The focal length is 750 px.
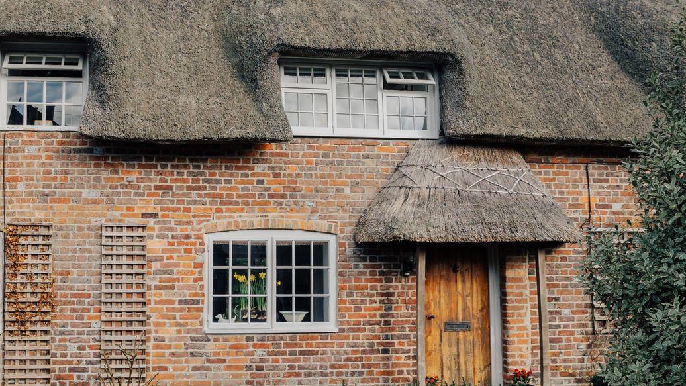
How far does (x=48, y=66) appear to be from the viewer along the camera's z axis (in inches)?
374

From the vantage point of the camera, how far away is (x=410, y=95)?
414 inches

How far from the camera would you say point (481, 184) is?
389 inches

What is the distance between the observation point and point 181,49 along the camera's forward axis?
977 centimetres

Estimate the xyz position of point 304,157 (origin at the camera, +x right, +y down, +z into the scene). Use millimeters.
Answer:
(-514, -476, 9972)

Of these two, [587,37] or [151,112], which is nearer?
[151,112]

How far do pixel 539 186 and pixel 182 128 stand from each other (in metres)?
4.75

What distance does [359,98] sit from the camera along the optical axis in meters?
10.4

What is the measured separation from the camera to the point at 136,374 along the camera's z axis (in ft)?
30.5

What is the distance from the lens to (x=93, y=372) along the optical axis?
9181 millimetres

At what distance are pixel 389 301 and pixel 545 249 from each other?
2.32 metres

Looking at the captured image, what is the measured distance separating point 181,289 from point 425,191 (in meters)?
3.34

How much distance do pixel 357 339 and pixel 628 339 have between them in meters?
4.70

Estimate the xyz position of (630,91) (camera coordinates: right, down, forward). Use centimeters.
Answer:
(404, -144, 1099)

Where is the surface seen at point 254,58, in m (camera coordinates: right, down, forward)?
(-1.15, -1.73, 9.61)

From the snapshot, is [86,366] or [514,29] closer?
[86,366]

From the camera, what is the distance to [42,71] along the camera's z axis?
31.3 feet

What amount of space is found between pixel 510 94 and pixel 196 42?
14.1 ft

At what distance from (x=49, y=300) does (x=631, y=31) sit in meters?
9.24

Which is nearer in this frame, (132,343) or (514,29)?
(132,343)

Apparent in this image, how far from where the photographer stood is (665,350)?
17.6ft
